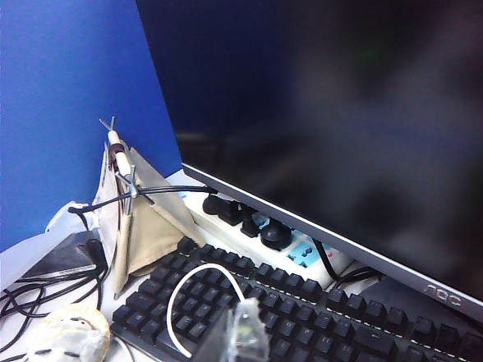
**Question:** What's the fingertip-to-target distance if the target is the monitor at x=349, y=101, in m? A rough figure will do.
**Answer:** 0.16

**Question:** How far sideways, vertically and forward or back is the keyboard at x=315, y=324 from the tool tip, in m? A rough figure will do.
**Answer:** right by 0.05, down by 0.23 and forward by 0.16

